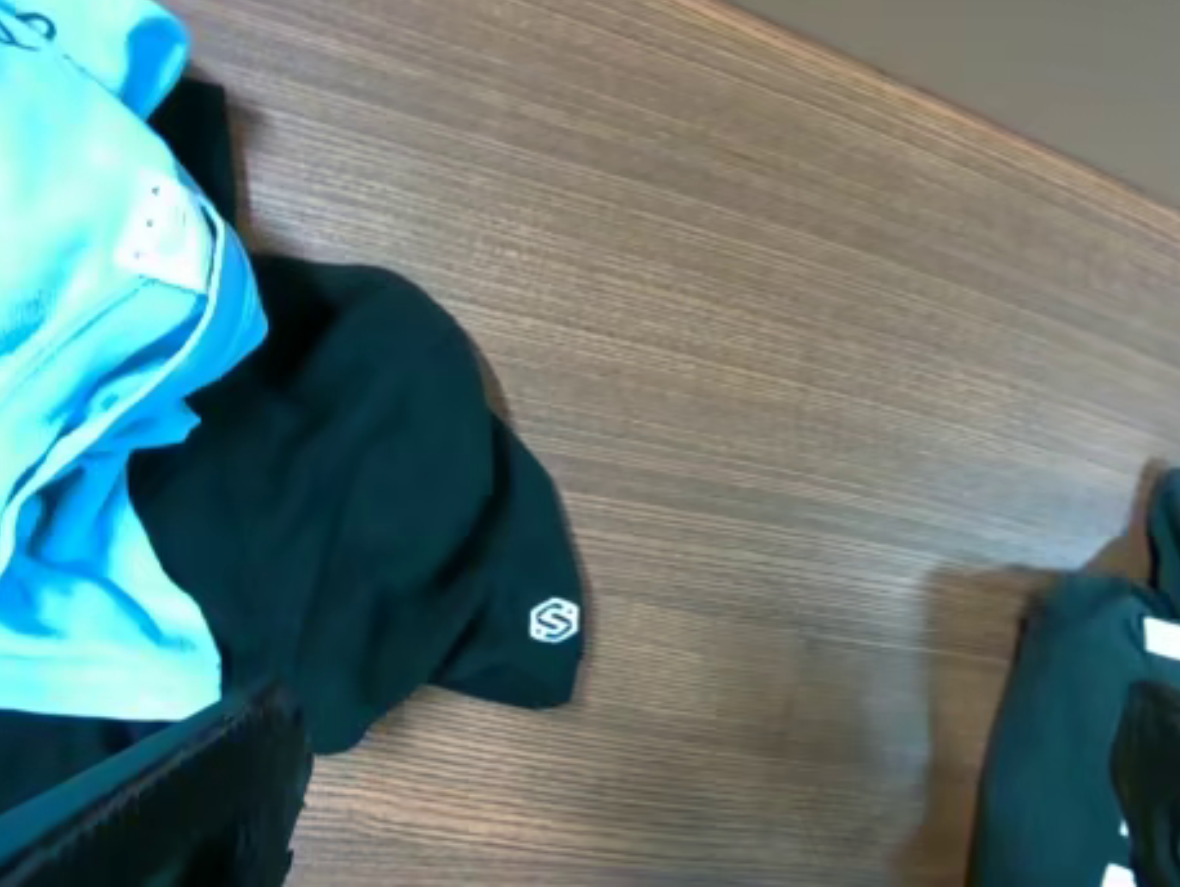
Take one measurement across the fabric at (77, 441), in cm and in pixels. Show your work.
Physical size ≈ 17.9 cm
Endpoints: (77, 65), (77, 712)
Size in the image = 712 - 65 = 647 px
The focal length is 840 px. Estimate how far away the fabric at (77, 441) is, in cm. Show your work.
Depth = focal length * physical size / size in the image = 840 * 17.9 / 647 = 23.2 cm
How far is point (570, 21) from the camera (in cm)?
37.4
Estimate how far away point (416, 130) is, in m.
0.34
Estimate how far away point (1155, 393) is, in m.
0.46
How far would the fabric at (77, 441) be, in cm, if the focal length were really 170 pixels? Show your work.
Depth = focal length * physical size / size in the image = 170 * 17.9 / 647 = 4.7 cm
